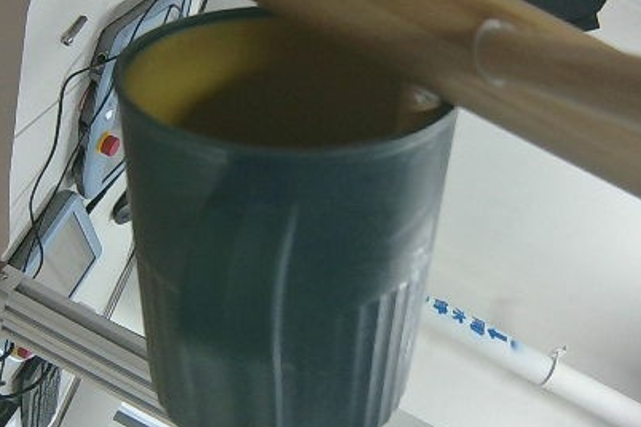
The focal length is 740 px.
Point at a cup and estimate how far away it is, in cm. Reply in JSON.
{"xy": [286, 185], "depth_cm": 13.6}
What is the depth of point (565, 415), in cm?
276.9
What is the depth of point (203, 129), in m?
0.188
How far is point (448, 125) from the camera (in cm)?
15.4
